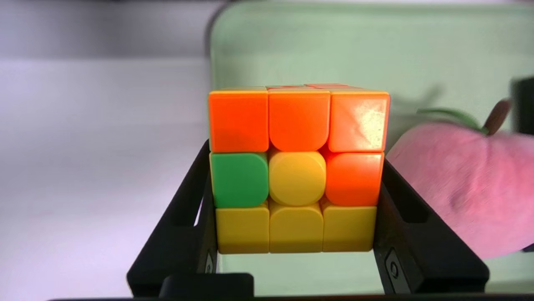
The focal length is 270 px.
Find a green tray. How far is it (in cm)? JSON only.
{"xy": [442, 54], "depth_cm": 25.0}
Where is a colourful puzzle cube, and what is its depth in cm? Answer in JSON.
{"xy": [297, 134], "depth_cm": 9.0}
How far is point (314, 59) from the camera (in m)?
0.240
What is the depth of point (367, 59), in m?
0.244
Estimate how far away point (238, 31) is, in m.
0.233
